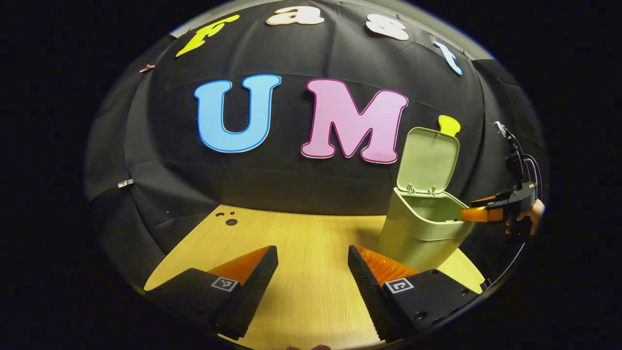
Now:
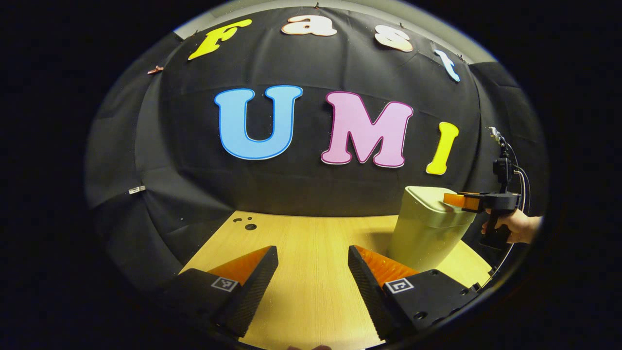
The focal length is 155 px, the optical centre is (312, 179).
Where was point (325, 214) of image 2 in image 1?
[308, 211]
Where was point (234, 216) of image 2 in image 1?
[217, 210]
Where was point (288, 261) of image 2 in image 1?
hidden
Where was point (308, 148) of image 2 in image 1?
[288, 140]
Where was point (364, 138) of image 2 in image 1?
[349, 130]
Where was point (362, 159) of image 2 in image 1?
[348, 153]
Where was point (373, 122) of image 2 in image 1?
[360, 112]
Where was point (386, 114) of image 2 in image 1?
[375, 104]
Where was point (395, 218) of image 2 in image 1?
[383, 218]
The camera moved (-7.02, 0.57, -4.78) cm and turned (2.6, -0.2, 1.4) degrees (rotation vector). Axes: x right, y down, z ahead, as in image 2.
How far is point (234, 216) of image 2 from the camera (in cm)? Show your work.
Match in image 1: (217, 210)
Lens distortion: too large to triangulate
Depth by eye ~ 70.9 cm
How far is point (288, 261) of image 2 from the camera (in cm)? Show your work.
Match in image 1: hidden, so can't triangulate
Depth by eye ~ 44.9 cm
